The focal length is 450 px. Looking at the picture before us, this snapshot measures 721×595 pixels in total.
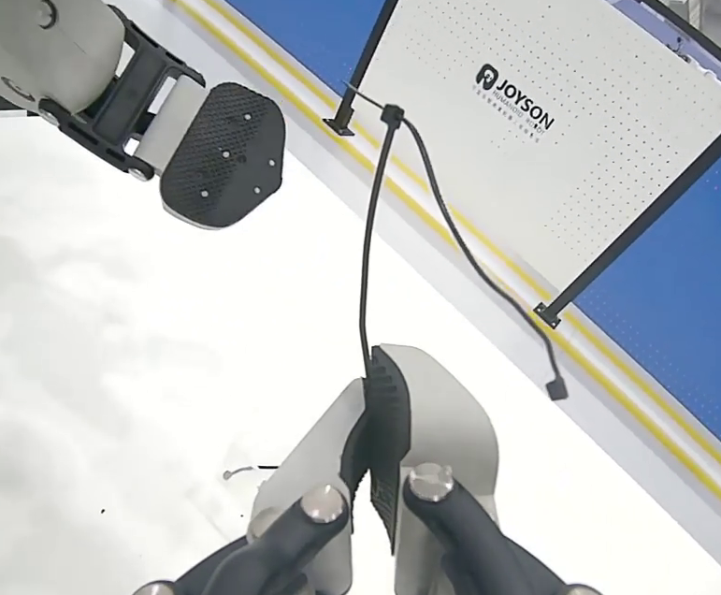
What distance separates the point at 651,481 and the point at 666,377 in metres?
0.414

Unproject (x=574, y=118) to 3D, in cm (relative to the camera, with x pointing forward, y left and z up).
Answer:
(158.4, -73.8, 61.1)

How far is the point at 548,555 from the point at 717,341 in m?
1.642

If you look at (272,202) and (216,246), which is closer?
(216,246)

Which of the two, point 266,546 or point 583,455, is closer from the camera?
point 266,546

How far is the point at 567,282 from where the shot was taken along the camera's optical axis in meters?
1.740

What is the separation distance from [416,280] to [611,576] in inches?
13.99

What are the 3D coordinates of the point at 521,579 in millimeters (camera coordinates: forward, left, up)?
(66, -25, -45)

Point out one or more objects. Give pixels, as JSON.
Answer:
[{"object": "zip tie", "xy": [366, 266]}]

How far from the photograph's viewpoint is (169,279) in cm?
37.4

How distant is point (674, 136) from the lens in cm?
143.6

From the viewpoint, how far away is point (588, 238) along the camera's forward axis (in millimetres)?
1657

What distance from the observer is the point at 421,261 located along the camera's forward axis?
68.16 inches

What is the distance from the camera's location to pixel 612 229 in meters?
1.606

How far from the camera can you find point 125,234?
38.7cm

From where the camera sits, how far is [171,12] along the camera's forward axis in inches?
87.81

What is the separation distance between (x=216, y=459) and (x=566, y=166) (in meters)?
1.683

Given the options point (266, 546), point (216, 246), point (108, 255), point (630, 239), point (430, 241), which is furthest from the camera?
point (430, 241)
